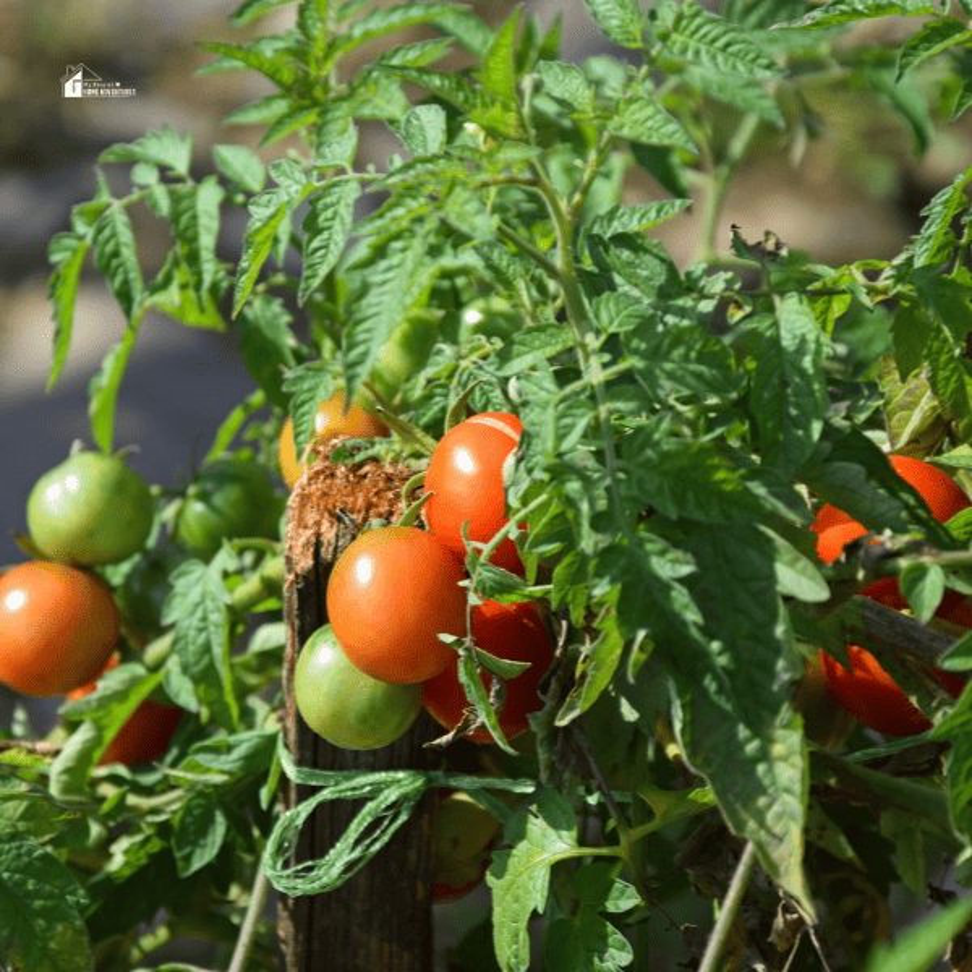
Along the viewing direction, how far away is the green unripe tomato near (349, 697)? I need it in cm. Use a full sentence.
Answer:
From where the picture was taken, the green unripe tomato near (349, 697) is about 64.4cm away.
Give the depth of the green stem near (582, 339) relative to the camera. I need it in cm. Use a full sentence.
Answer:
Along the camera's viewing axis, the green stem near (582, 339) is 56.8cm out.
I need the actual distance from the spot at pixel (23, 585) to the cluster of tomatoes near (425, 606), not the on-screen one. I need it in cm. Use a full sentence.
Answer:
A straight line from the spot at pixel (23, 585) to the cluster of tomatoes near (425, 606) would be 31.7cm long.
Estimate the real-world distance between the ripe red tomato near (473, 485) and the spot at pixel (256, 494). I need it in cm. Use a full sentence.
Answer:
The 3D distance between the ripe red tomato near (473, 485) and the spot at pixel (256, 494) comes to 34.2cm.
How far back from the lens is the spot at pixel (23, 585)? I need it in cm. Use a full sentence.
Answer:
The camera is separated from the spot at pixel (23, 585) by 83.7cm.
camera to the ripe red tomato near (473, 485) distance pls
I need it in cm. Use a full sentence.
Answer:
The photo places the ripe red tomato near (473, 485) at a depth of 60.7cm.
